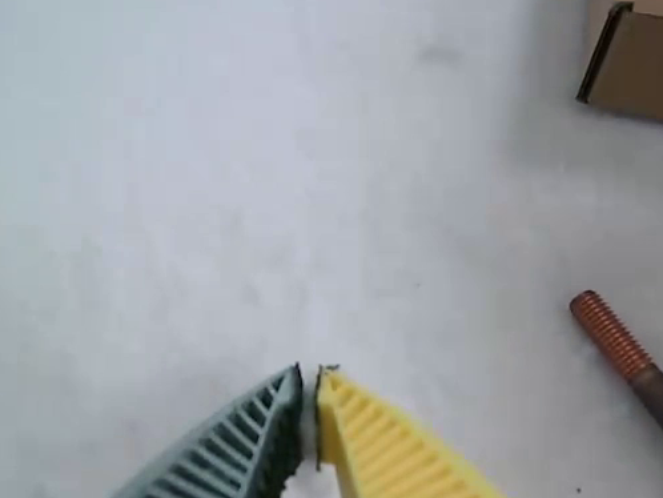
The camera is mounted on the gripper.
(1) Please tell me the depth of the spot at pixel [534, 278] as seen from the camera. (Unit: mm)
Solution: about 185 millimetres
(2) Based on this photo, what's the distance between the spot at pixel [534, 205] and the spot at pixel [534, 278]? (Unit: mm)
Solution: about 27 millimetres
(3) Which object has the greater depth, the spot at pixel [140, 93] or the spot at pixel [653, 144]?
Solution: the spot at pixel [140, 93]
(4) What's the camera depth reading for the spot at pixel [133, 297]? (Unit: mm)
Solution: about 194 millimetres
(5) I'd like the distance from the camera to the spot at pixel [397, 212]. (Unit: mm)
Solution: about 201 millimetres
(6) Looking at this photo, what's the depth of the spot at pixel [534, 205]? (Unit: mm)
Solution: about 198 millimetres
